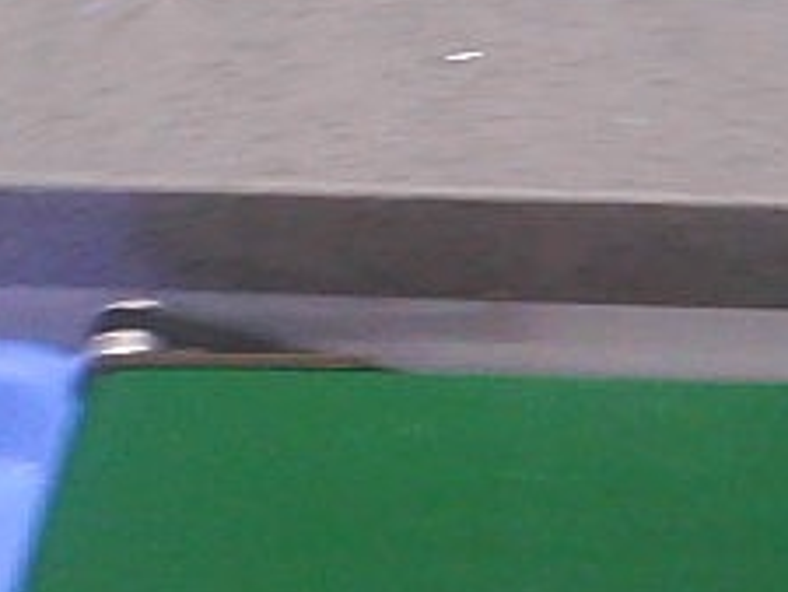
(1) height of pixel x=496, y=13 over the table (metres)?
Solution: It's 0.000 m up.
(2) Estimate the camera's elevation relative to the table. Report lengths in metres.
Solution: The camera is at 0.285 m.
